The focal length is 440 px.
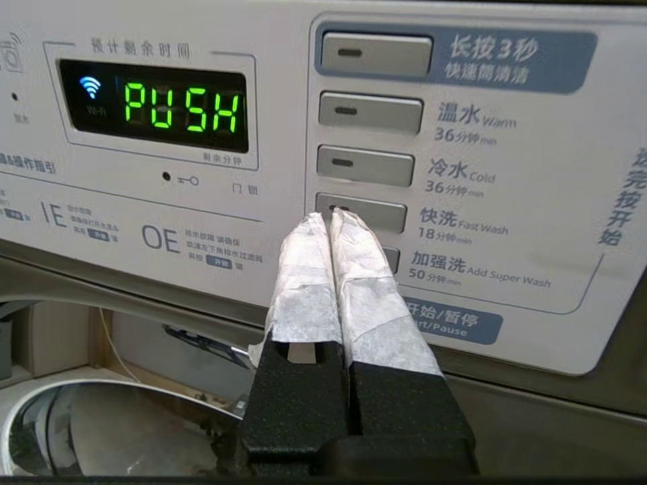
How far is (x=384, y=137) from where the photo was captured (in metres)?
0.139

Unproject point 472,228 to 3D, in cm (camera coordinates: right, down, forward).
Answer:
(4.9, -0.5, 14.7)

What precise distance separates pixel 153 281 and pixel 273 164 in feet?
0.297

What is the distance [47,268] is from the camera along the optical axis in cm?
21.1

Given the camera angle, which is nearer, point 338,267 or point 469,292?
point 338,267

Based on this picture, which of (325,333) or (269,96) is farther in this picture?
(269,96)

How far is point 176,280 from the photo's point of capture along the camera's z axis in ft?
0.641

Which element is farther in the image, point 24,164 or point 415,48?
point 24,164

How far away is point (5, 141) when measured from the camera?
0.181m

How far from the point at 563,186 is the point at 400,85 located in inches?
2.23

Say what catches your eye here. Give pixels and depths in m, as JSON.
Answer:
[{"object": "fast-wash button", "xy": [378, 214], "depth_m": 0.153}, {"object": "control panel", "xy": [533, 169], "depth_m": 0.132}]

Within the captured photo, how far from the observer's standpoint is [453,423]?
75mm

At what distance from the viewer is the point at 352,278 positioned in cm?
10.8

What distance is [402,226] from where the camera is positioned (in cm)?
15.3

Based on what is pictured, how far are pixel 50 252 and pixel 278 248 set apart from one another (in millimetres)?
121

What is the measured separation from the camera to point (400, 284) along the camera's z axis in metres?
0.165

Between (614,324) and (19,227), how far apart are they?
9.87 inches

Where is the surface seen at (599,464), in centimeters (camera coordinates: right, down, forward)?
(11.1, 9.0, 18.2)
